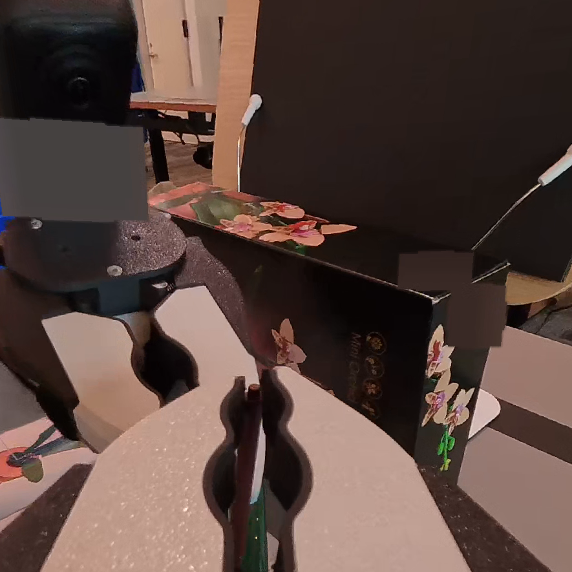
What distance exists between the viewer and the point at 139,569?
65mm

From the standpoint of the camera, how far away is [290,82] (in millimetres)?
450

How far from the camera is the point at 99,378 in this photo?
17.0 centimetres

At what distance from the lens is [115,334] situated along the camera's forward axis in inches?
7.41

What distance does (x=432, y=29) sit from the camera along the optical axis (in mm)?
370

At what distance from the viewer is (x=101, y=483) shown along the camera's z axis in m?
0.082

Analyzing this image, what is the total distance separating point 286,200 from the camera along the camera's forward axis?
1.488 ft
